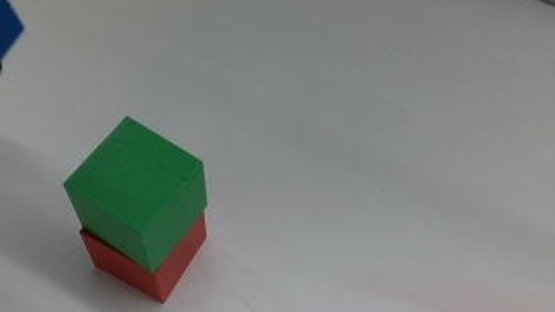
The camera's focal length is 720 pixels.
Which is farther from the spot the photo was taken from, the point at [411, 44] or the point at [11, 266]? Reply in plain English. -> The point at [411, 44], by depth.
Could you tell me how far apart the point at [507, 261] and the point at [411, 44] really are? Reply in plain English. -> Close to 180mm.
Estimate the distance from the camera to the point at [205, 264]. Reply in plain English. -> The point at [205, 264] sits about 454mm away.
